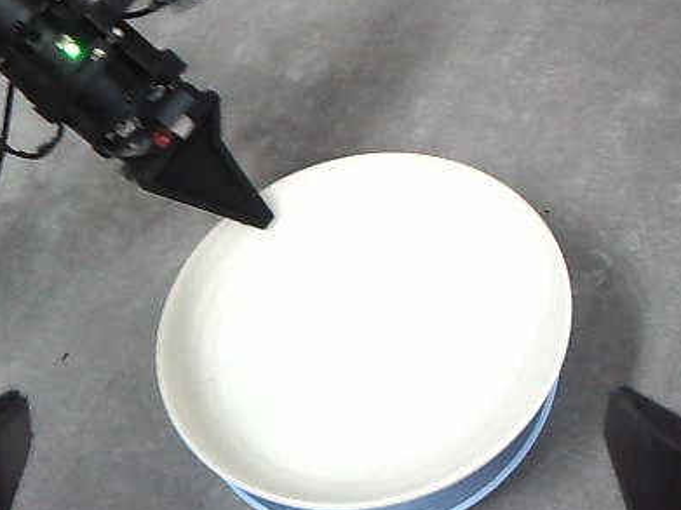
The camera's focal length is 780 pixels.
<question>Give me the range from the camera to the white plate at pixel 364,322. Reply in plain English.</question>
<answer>Maybe 0.417m.</answer>
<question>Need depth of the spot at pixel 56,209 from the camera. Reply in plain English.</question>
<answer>Around 0.577m.</answer>
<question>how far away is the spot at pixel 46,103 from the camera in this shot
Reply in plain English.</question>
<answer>Close to 0.369m.</answer>
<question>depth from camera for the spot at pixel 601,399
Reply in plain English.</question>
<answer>The spot at pixel 601,399 sits about 0.401m away.</answer>
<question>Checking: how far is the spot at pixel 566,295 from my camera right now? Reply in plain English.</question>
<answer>Maybe 0.359m.</answer>
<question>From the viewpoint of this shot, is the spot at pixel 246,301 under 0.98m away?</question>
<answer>yep</answer>
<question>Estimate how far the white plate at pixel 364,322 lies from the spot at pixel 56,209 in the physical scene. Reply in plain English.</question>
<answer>The distance is about 0.284m.</answer>
